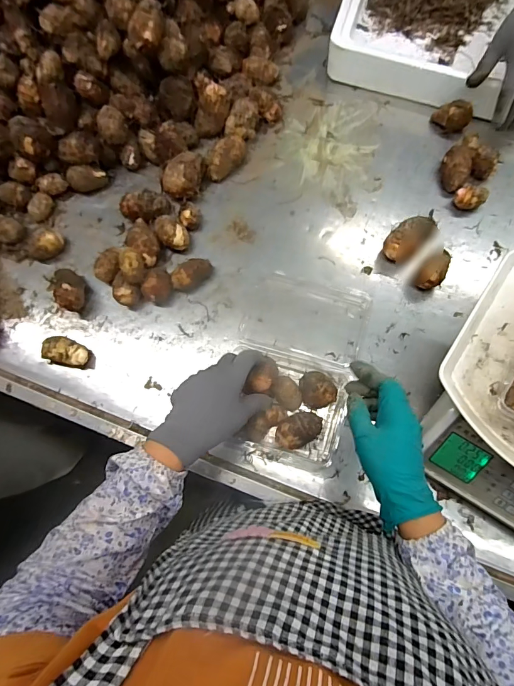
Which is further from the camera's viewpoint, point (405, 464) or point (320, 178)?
point (320, 178)

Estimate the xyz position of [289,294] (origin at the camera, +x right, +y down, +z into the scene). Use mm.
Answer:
(52, -71, 594)

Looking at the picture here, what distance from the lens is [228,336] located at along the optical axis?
588 mm

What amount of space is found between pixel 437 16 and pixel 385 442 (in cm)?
75.6

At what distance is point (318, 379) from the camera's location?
0.502 m

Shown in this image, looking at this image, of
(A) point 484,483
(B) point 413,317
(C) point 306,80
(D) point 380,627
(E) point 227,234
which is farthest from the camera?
(C) point 306,80

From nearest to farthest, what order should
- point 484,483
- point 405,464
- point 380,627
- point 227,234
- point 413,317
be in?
point 380,627
point 405,464
point 484,483
point 413,317
point 227,234

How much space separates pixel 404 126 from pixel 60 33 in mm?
531

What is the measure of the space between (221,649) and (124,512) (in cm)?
20.5

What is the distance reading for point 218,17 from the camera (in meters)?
0.696

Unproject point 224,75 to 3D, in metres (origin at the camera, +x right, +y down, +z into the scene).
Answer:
(-0.048, -0.428, 0.667)

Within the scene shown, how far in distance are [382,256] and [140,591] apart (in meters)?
0.538

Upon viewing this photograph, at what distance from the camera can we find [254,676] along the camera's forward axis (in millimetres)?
177

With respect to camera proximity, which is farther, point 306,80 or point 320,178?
point 306,80

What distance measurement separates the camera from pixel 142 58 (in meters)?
0.620

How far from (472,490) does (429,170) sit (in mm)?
510

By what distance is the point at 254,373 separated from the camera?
0.489 m

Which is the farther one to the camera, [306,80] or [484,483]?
[306,80]

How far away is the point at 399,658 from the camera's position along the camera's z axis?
19.6cm

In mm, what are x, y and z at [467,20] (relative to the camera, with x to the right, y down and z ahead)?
(365, -548, 679)

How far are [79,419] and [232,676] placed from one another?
17.44 inches

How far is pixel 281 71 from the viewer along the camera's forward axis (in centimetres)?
71.9

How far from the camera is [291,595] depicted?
227 mm
